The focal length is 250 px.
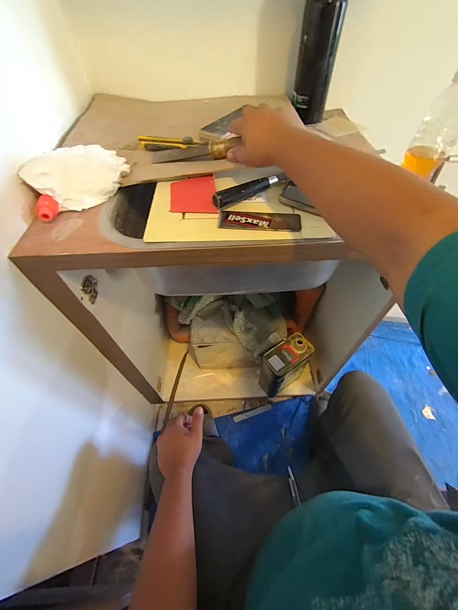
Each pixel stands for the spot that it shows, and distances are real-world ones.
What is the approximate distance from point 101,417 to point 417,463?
68.5 cm

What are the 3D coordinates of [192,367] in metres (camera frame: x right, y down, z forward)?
(-0.150, 0.264, 1.064)

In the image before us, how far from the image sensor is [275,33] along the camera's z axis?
589mm

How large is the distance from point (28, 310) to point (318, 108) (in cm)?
78.5

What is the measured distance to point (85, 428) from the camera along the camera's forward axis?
0.561 meters

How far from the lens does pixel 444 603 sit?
16.5 centimetres

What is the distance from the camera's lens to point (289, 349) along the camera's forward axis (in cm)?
84.2

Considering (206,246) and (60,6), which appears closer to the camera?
(206,246)

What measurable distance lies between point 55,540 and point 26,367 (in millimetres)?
324

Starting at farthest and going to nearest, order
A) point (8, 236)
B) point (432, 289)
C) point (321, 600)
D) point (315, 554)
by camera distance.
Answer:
point (8, 236) > point (315, 554) > point (321, 600) > point (432, 289)

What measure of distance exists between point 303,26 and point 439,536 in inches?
33.70

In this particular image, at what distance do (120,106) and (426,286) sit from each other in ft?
2.576

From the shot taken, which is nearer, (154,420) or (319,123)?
(319,123)

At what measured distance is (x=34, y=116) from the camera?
0.535 meters

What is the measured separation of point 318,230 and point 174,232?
226 mm

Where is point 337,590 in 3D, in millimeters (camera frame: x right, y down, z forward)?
(104, 272, 243)

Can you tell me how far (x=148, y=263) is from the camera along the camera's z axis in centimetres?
39.7

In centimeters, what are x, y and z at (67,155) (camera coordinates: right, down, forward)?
(-29.2, -27.0, 45.9)

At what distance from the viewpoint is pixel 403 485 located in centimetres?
44.1

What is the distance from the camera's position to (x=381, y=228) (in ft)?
0.801

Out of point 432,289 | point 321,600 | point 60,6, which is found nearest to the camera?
point 432,289

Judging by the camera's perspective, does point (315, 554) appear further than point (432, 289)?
Yes

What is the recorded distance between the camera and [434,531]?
0.200 meters
